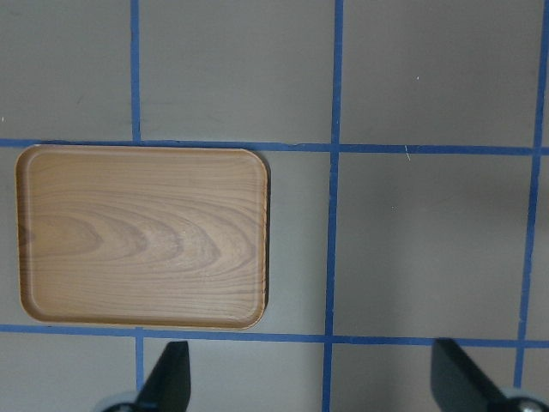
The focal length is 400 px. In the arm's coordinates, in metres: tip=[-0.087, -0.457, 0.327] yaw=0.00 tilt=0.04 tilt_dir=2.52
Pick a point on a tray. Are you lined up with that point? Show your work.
Tray: at (138, 235)
Going straight down, the gripper lands at: (295, 230)
Error right in the image: about -0.197 m
Error up in the image: about -0.005 m
Image right, in the arm's axes = (cos(yaw), sin(yaw)) = (cos(0.00), sin(0.00)) = (1.000, 0.000)
Image up, in the arm's axes = (-sin(yaw), cos(yaw)) = (0.000, 1.000)
Move = error right * image right + error up * image up = -0.197 * (1.000, 0.000) + (-0.005) * (0.000, 1.000) = (-0.197, -0.005) m
Goal = tip + move = (-0.087, -0.457) + (-0.197, -0.005) = (-0.284, -0.462) m
Distance to move = sqrt((-0.197)^2 + (-0.005)^2) = 0.197 m
Lined up (within 0.02 m)? 0.197 >= 0.02, so no
